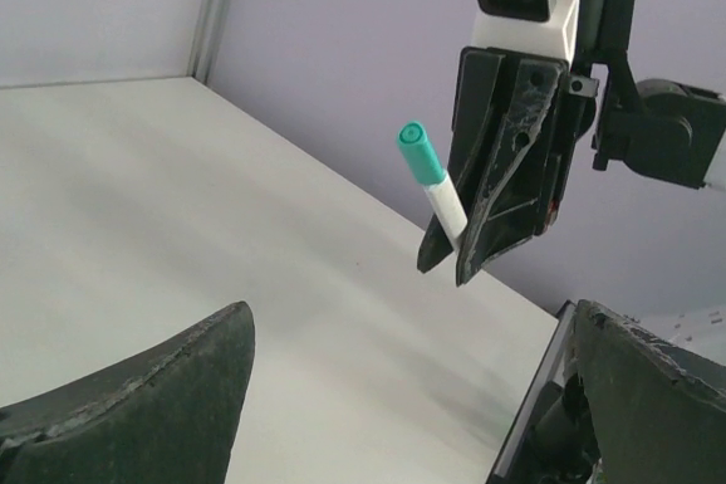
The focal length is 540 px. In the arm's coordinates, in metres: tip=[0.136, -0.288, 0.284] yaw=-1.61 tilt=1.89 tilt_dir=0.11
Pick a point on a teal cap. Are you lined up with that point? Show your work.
Teal cap: pixel (415, 145)
Where the gripper would land if lowered vertically: below the image
Gap right in the image ≈ -0.009 m
Gap up in the image ≈ 0.078 m
Image right, in the arm's axes = (cos(yaw), sin(yaw)) = (cos(-1.61), sin(-1.61)) = (-0.039, -0.999)
Image up, in the arm's axes = (-sin(yaw), cos(yaw)) = (0.999, -0.039)
Move = gap right * image right + gap up * image up = -0.009 * (-0.039, -0.999) + 0.078 * (0.999, -0.039) = (0.078, 0.006) m
Target = tip + move = (0.136, -0.288) + (0.078, 0.006) = (0.214, -0.282) m
Distance to move = sqrt(0.078^2 + 0.006^2) = 0.078 m
Lined up (within 0.02 m)? 0.078 >= 0.02, so no
